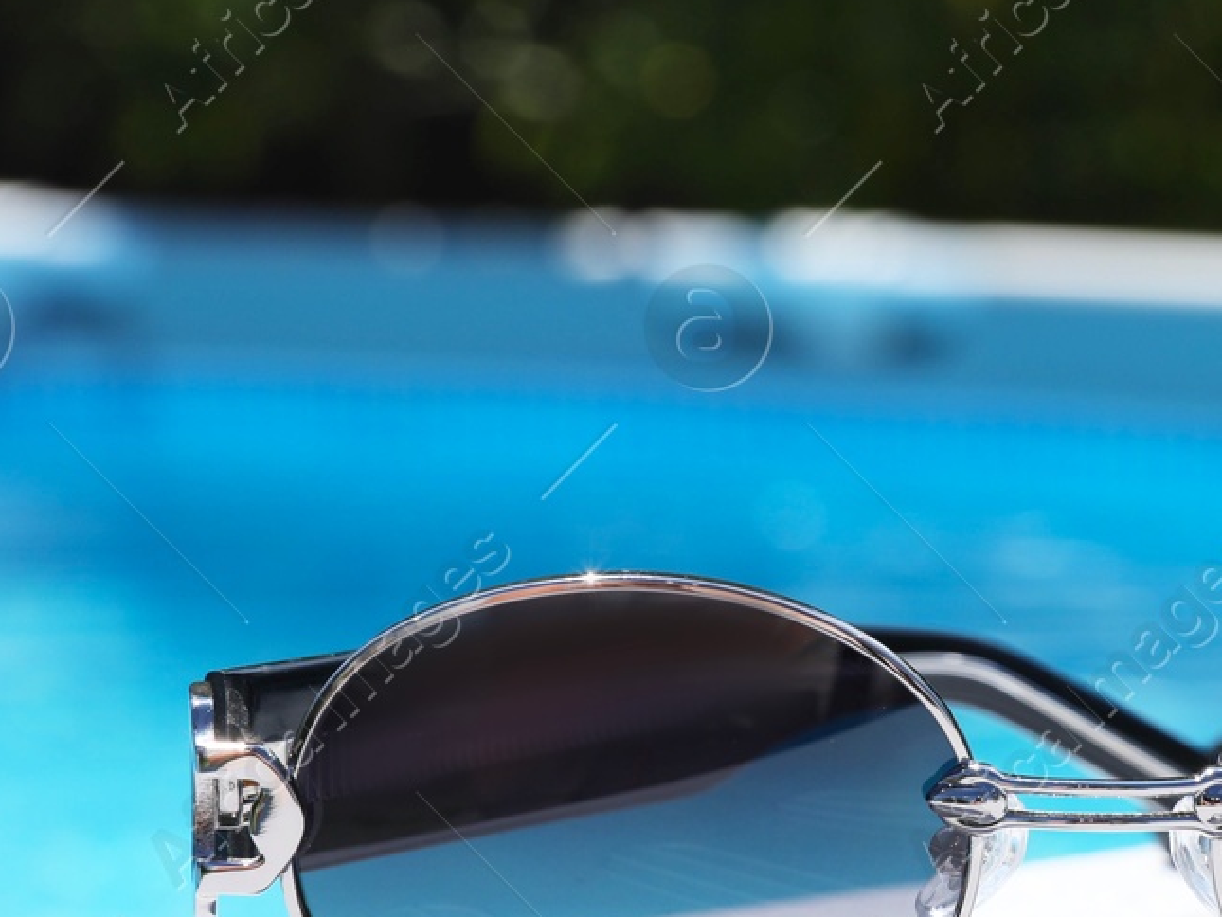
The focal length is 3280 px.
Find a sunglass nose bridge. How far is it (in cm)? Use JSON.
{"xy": [1152, 794], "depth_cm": 26.9}
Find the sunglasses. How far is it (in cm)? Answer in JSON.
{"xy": [861, 840], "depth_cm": 26.8}
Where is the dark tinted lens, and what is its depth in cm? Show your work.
Position in the image: (626, 849)
Opposite edges: (309, 832), (929, 868)
Apparent span = √((929 − 309)² + (868 − 832)²) = 621 px
Physical span ≈ 5.0 cm
Distance from the camera = focal length × physical span / apparent span = 3280 × 5.0 / 621 = 26.4 cm
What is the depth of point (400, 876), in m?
0.260
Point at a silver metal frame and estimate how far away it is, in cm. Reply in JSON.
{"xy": [1164, 804], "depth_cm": 26.8}
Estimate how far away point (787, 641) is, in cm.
26.6
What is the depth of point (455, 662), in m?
0.259
